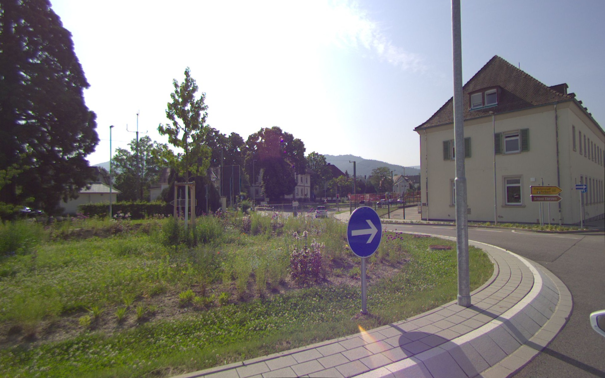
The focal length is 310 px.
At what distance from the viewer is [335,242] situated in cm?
718

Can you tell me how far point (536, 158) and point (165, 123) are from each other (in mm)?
25844

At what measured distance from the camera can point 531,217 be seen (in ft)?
78.1

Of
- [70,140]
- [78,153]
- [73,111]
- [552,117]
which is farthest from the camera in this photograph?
[78,153]

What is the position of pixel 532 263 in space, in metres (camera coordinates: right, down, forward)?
(4.58, 1.40, 6.25)

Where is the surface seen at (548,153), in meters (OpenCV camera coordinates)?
(18.09, -2.71, 23.00)

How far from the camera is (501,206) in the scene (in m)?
25.3

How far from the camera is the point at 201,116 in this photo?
36.8 ft

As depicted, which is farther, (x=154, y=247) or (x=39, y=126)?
(x=39, y=126)

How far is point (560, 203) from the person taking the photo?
73.9ft

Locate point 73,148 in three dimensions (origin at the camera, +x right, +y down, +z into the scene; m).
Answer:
(-25.83, -4.59, 34.62)

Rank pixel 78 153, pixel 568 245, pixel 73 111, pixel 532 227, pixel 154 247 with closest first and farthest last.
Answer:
pixel 154 247
pixel 568 245
pixel 532 227
pixel 73 111
pixel 78 153

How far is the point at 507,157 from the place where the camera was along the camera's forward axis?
2494cm

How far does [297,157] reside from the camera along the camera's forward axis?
75.7m

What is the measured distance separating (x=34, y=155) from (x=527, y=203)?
42766mm

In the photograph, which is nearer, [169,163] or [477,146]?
[169,163]

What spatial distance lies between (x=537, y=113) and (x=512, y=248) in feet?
65.1

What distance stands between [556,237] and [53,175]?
135ft

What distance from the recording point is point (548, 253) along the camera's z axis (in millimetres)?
8086

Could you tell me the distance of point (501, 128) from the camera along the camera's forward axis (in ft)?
83.0

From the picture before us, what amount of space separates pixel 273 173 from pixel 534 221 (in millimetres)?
57845

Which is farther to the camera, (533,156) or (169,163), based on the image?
(533,156)

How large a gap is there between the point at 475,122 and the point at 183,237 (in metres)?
26.0
